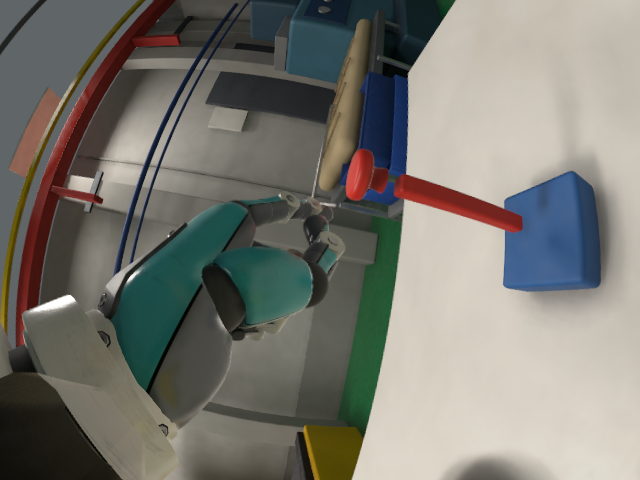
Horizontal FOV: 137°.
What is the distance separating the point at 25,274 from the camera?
5.131 ft

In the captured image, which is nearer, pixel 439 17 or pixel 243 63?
pixel 439 17

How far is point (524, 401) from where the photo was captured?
189 mm

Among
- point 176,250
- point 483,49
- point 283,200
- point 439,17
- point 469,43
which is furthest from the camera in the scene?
point 439,17

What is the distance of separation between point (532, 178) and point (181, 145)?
3.892m

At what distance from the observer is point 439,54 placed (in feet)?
1.709

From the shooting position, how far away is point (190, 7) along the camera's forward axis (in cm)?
299.5

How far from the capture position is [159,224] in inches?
118.51

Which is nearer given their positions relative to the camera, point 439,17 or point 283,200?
point 283,200

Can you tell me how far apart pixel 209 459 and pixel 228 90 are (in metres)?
5.295

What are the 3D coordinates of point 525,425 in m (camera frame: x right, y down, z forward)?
(0.216, 0.195, 0.172)

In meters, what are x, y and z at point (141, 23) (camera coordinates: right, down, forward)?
(-2.474, -3.001, 2.235)

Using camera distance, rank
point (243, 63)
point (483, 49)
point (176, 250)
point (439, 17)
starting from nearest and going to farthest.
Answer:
point (176, 250), point (483, 49), point (439, 17), point (243, 63)

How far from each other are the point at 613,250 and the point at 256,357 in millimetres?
3309

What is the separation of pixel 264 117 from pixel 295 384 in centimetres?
359.3

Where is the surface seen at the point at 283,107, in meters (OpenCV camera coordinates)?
(-0.521, -1.893, 3.478)

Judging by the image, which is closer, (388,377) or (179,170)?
(388,377)

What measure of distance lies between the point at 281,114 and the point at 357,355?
3.310 m

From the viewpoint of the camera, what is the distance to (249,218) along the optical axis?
0.269 feet

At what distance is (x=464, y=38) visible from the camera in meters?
0.403

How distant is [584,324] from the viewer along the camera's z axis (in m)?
0.150

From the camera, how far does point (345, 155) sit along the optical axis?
1.657 meters

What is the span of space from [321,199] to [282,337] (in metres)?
1.788
